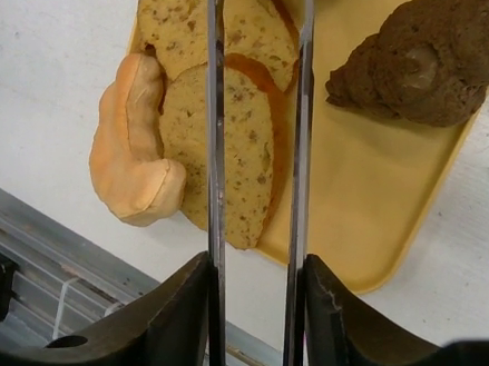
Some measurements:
Along the tool axis, the tray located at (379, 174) sits beyond the tool tip by 101 millimetres.
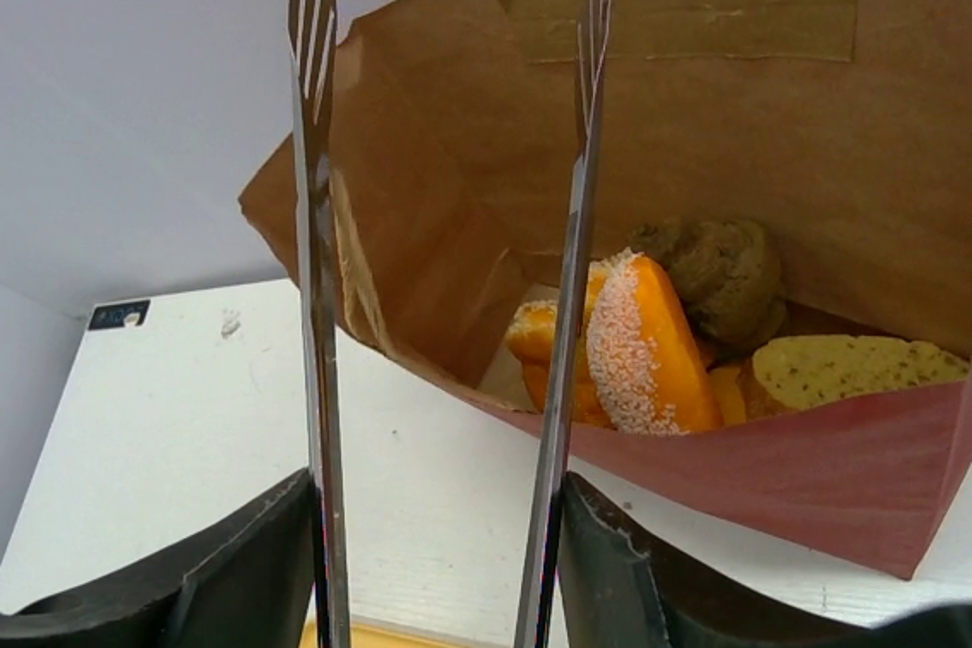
Along the tool axis, the orange sesame-speckled bun located at (650, 379) sits beyond the tool tip by 141 millimetres.
